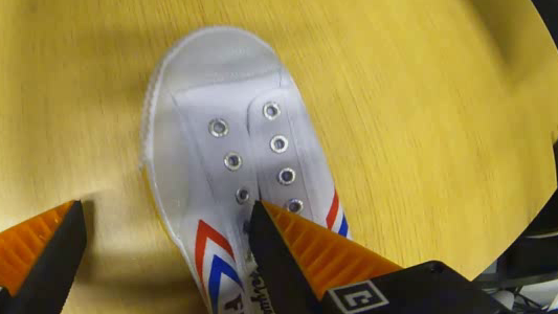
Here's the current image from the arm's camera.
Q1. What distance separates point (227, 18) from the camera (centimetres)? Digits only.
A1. 18

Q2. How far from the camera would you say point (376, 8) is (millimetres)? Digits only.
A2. 229

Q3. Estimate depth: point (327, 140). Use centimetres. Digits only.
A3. 19

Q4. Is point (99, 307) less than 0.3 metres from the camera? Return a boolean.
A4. true

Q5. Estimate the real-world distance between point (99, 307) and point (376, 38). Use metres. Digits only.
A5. 0.25

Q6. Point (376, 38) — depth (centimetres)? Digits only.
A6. 22

